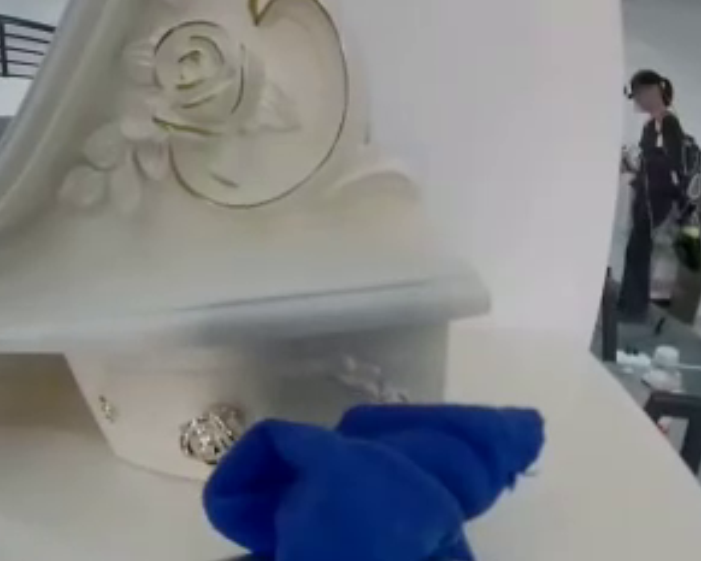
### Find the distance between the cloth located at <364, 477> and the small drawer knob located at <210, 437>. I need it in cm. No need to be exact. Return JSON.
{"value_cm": 7}

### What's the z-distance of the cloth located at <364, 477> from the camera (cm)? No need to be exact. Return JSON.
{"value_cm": 8}

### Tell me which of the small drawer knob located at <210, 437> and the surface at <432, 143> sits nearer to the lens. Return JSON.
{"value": "small drawer knob located at <210, 437>"}

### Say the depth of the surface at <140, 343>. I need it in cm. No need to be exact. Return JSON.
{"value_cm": 10}

